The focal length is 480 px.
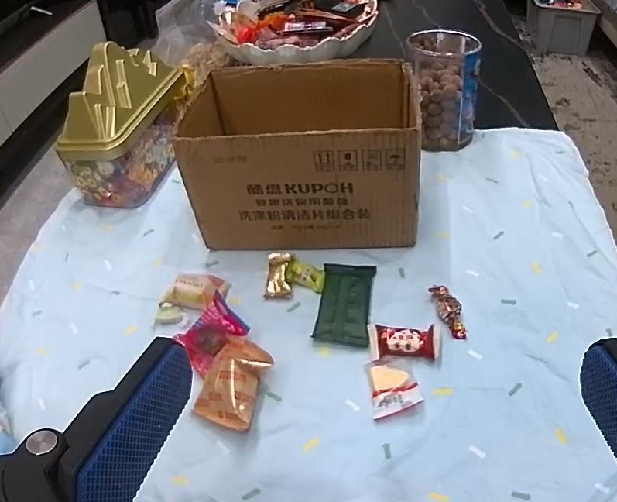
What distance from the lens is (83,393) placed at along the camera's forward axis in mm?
426

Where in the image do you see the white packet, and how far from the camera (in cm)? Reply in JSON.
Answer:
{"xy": [393, 388], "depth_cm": 38.8}

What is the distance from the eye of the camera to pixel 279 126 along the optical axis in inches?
22.32

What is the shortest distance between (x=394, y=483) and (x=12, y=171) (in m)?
1.612

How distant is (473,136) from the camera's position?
2.025ft

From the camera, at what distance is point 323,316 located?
449 millimetres

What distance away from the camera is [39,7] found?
5.187ft

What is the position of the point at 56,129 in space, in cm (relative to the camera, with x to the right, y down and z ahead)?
(-99.3, -43.1, 162.8)

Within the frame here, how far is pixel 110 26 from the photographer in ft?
5.741

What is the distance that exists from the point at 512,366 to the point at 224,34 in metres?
0.627

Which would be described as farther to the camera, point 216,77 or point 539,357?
point 216,77

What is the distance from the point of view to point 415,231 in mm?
483

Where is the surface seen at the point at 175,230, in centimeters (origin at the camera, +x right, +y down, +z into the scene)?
(-16.3, -2.2, 56.7)

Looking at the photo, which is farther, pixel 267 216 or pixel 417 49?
pixel 417 49

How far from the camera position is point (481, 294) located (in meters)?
0.443

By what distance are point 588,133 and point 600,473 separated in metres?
1.238

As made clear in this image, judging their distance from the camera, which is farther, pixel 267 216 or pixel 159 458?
pixel 267 216

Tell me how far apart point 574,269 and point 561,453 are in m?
0.204
